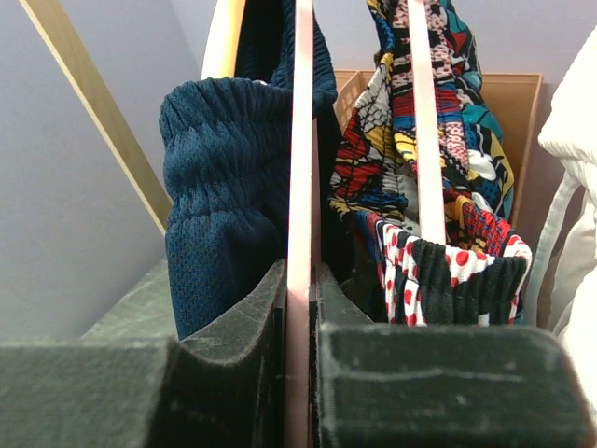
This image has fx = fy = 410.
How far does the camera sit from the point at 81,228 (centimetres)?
69 centimetres.
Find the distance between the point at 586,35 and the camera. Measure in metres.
About 0.44 metres.
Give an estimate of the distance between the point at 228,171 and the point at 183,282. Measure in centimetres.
My estimate is 4 centimetres.
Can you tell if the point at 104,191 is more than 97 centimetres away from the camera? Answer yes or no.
no
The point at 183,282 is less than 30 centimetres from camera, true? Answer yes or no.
yes
